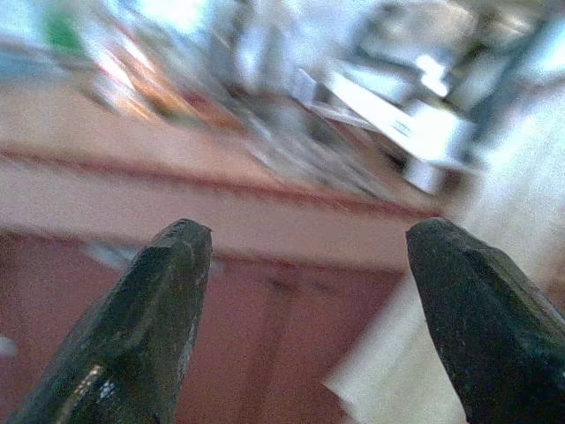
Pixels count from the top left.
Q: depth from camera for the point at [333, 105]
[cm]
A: 72.0 cm
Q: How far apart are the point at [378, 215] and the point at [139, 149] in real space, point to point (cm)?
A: 25.5 cm
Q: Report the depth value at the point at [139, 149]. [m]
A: 0.365 m
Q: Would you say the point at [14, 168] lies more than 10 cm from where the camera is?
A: yes
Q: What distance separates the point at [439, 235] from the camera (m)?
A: 0.087 m
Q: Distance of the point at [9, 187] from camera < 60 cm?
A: yes
